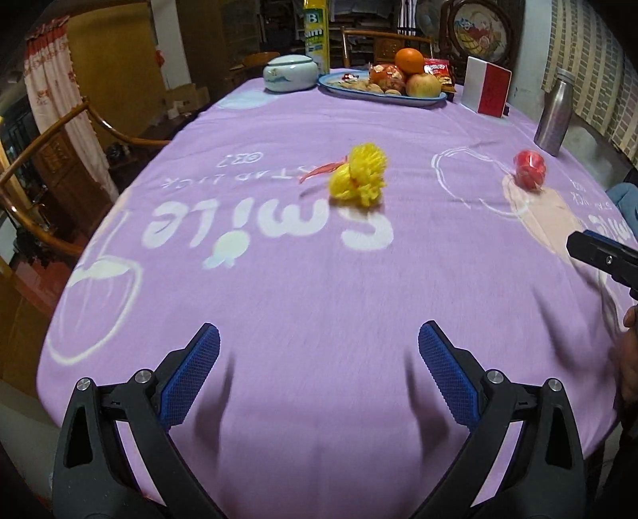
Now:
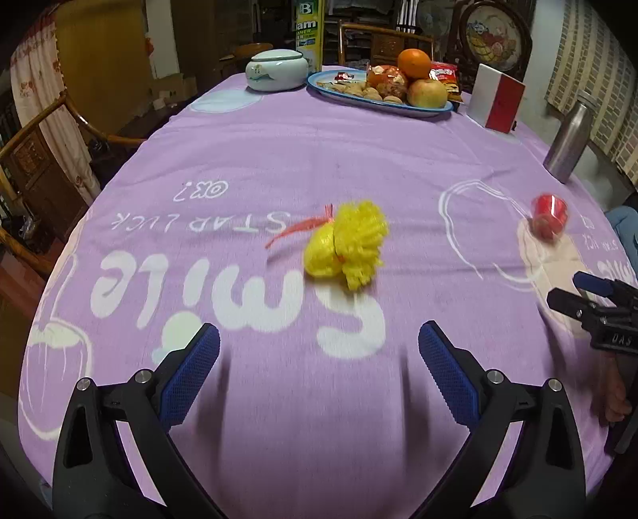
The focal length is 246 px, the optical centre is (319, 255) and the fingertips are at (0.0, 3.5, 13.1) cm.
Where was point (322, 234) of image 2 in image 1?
[340, 169]
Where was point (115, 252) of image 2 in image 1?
[167, 203]
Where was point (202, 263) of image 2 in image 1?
[247, 200]
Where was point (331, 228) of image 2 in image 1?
[347, 164]
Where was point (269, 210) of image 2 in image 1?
[299, 165]
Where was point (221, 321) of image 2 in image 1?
[265, 233]
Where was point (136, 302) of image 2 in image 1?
[190, 231]
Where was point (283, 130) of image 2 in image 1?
[302, 118]
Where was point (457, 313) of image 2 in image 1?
[451, 227]
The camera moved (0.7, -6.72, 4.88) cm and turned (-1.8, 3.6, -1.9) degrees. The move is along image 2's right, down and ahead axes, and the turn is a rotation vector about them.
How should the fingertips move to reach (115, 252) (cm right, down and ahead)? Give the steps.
In image 1: (167, 203)
Lens distortion: too large to triangulate
Depth ≈ 16.7 cm
Right of the camera ≈ -18.6 cm
Down from the camera ≈ -0.2 cm
Offset = (right, down, depth) - fingertips = (-18.6, -0.2, 16.7) - (0.0, 3.5, 13.1) = (-18.6, -3.7, 3.6) cm
If I closed now, would that point be between the fingertips? no
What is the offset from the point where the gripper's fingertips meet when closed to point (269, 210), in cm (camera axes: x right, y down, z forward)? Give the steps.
In image 1: (299, 165)
Lens distortion: too large to triangulate
Depth ≈ 20.0 cm
Right of the camera ≈ -4.2 cm
Down from the camera ≈ -3.8 cm
Offset = (right, down, depth) - fingertips = (-4.2, -3.8, 20.0) - (0.0, 3.5, 13.1) = (-4.2, -7.3, 6.9) cm
If I closed now, would that point be between the fingertips? no
